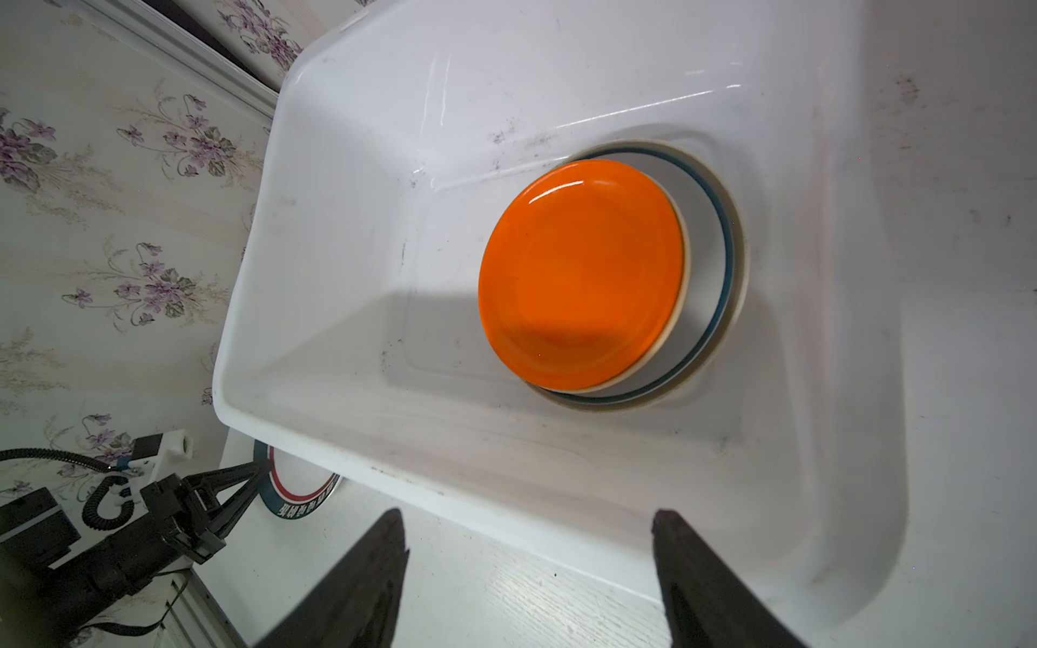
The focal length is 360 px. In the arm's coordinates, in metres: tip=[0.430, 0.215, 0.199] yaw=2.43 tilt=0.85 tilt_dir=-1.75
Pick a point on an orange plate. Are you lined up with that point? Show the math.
Orange plate: pixel (581, 273)
Where the gripper would land if lowered vertically: (661, 461)
Gap right in the picture ~ -0.034 m
Gap up in the picture ~ 0.120 m
Picture right, in the arm's axes = (cos(yaw), sin(yaw)) = (cos(2.43), sin(2.43)) = (-0.757, 0.653)
Picture up, in the arm's axes = (-sin(yaw), cos(yaw)) = (-0.653, -0.757)
Move = gap right * picture right + gap up * picture up = -0.034 * (-0.757, 0.653) + 0.120 * (-0.653, -0.757) = (-0.053, -0.113) m
Target = tip + move = (0.430, 0.215) + (-0.053, -0.113) = (0.377, 0.102) m
Distance to move = sqrt((-0.053)**2 + (-0.113)**2) = 0.125 m
Lined up (within 0.02 m)? 0.125 >= 0.02, so no
